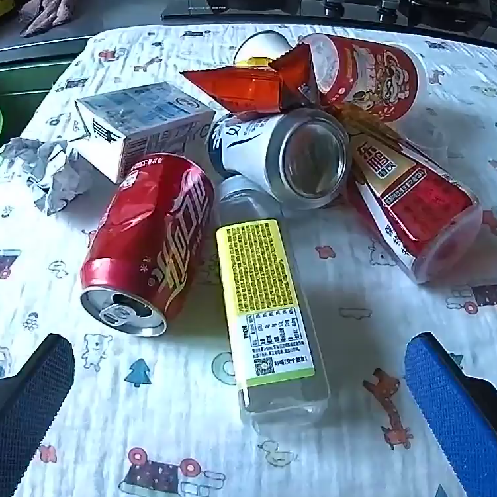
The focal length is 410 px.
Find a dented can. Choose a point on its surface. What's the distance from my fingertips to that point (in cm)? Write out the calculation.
Where the fingertips would meet: at (238, 335), depth ≈ 12.9 cm
Dented can: at (143, 257), depth ≈ 22.0 cm
Forward = object depth - fingertip depth = 22.0 - 12.9 = 9.1 cm
Right of the fingertips ≈ -5.2 cm
Down from the fingertips ≈ -1.7 cm
Total distance = √(forward² + right² + down²) = √(9.1² + (-5.2)² + (-1.7)²) = 10.6 cm
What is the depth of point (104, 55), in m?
0.536
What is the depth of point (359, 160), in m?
0.270
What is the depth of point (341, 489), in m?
0.184
